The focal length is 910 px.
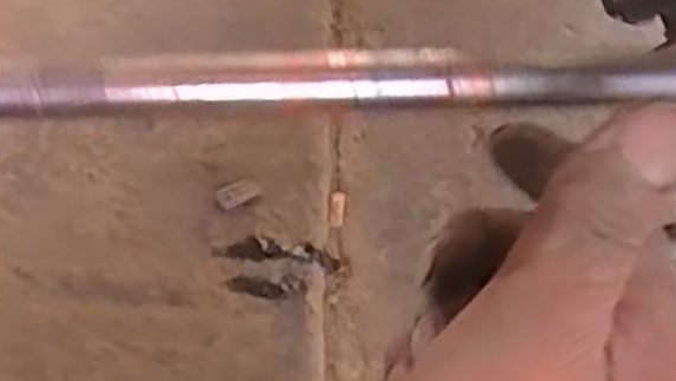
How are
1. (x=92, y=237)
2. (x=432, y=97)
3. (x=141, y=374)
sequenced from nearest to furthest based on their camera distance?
(x=432, y=97) < (x=141, y=374) < (x=92, y=237)

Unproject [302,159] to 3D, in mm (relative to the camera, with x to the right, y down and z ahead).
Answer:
(-28, -24, 728)

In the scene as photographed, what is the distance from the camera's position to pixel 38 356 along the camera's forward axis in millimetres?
627

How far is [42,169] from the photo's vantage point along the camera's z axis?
0.726m

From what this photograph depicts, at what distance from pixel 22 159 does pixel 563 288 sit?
2.055 feet

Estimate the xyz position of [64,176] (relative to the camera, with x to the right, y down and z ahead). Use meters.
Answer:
(-0.210, -0.010, 0.721)

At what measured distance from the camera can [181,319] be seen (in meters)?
0.634

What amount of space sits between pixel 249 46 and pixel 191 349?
0.978 feet

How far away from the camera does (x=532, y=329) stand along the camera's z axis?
0.181 meters

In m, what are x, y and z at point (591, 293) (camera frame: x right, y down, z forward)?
(0.052, 0.021, 0.182)

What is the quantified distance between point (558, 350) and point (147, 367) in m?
0.474

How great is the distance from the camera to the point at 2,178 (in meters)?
0.724

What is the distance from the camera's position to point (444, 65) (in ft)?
0.766

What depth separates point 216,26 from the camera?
0.813 metres

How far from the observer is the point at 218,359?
61.5cm

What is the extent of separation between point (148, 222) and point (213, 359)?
0.429ft

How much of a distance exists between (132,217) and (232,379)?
159mm

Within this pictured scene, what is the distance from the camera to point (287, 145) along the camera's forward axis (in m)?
0.736

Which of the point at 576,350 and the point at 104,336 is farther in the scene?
the point at 104,336

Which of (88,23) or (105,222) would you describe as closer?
(105,222)

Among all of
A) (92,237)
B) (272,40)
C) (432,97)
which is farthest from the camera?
(272,40)

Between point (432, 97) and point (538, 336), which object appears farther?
point (432, 97)

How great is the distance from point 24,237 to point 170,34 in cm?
23.0
